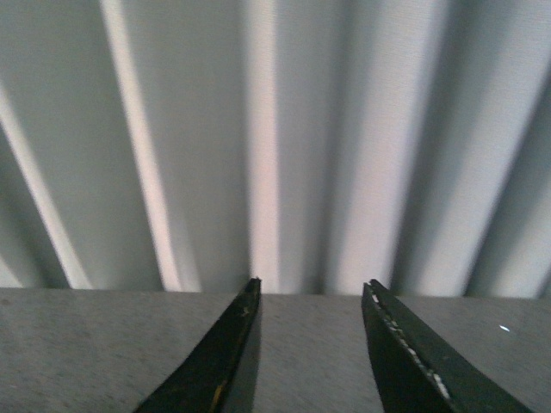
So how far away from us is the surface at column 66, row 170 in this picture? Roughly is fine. I'd say 384 mm.
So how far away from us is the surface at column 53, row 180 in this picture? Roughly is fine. I'd say 384 mm.
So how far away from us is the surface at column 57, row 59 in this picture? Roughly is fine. I'd say 332 mm.
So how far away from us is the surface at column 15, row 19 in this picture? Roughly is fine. I'd say 305 mm.
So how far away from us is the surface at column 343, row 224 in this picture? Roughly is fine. I'd say 447 mm.
